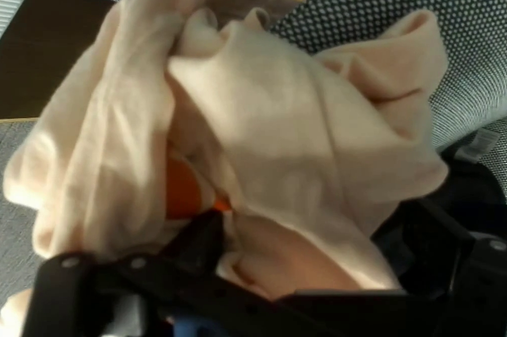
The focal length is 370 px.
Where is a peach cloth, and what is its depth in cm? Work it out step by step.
Pixel: (199, 119)
Opposite edges: (48, 104), (446, 170)
Size in pixels = √((446 - 48)² + (170 - 104)²) = 403 px
Physical size ≈ 13.9 cm
Depth = focal length · physical size / size in pixels = 370 · 13.9 / 403 = 12.8 cm
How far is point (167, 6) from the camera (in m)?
0.13
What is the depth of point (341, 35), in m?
0.13
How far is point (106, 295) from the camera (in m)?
0.10
